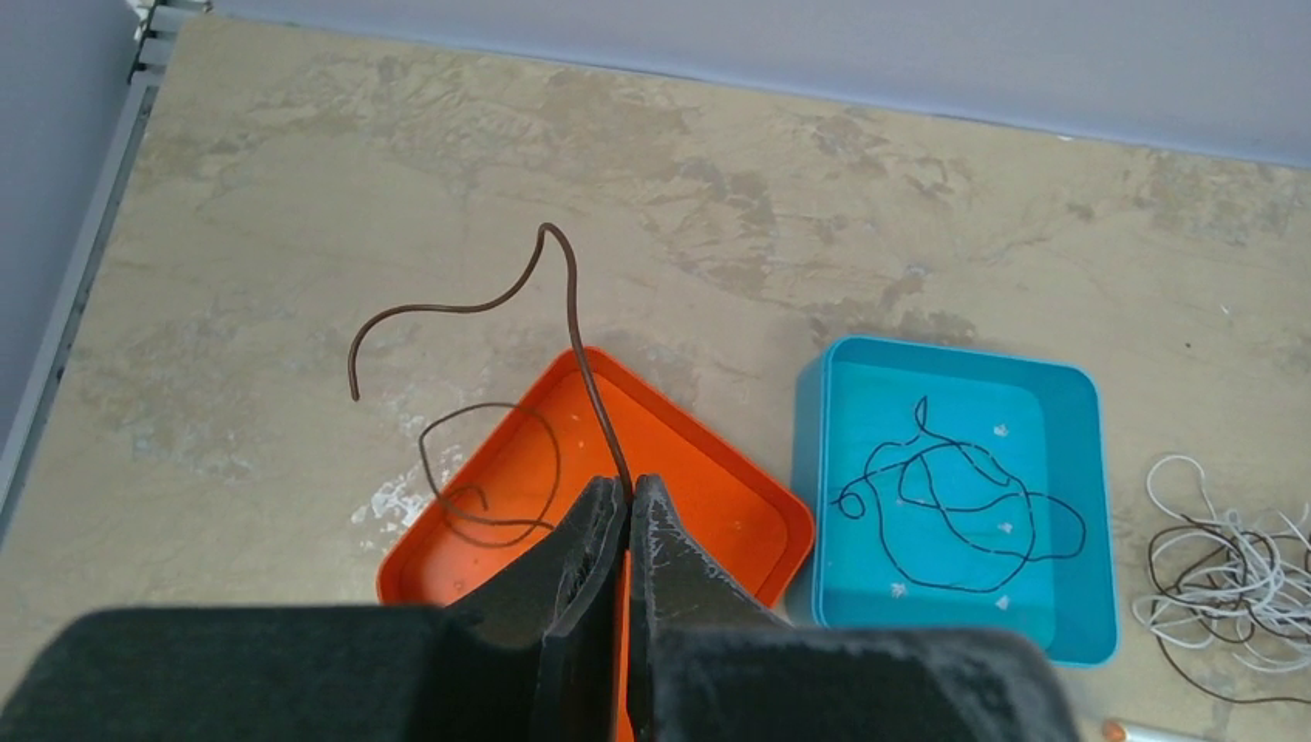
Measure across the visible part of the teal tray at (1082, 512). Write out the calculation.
Real size ≈ 19.5 cm
Opposite edges: (792, 479), (1109, 520)
Size in the image = √((1109 - 792)² + (520 - 479)²) = 320 px
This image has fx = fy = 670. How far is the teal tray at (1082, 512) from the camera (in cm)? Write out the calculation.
Distance = focal length × real size / size in the image = 670 × 19.5 / 320 = 40.8 cm
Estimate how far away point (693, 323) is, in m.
0.466
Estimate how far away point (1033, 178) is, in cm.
53.5
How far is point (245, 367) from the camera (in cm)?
42.1
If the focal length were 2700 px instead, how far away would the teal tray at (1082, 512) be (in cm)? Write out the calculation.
Distance = focal length × real size / size in the image = 2700 × 19.5 / 320 = 164.5 cm
